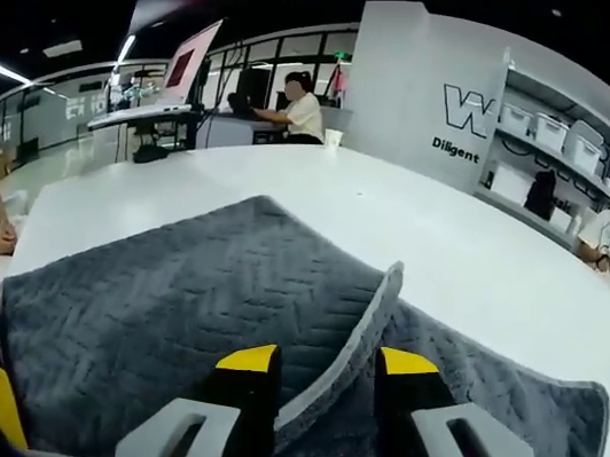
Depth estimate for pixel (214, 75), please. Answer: 450.0 cm
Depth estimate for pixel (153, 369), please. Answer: 9.8 cm
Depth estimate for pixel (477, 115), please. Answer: 179.3 cm
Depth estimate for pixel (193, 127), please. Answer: 65.4 cm
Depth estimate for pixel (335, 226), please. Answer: 31.1 cm
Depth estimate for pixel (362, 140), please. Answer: 258.1 cm
